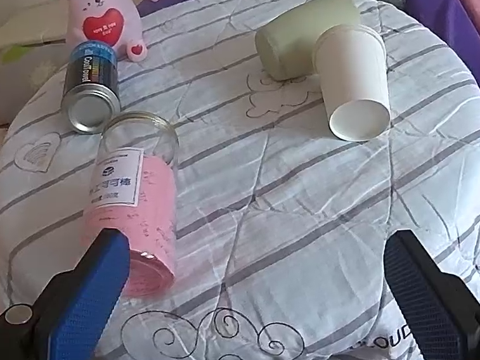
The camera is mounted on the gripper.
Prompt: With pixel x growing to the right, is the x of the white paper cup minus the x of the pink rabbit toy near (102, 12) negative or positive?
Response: Positive.

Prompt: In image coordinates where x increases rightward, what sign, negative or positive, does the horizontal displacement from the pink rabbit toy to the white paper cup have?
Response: Positive.

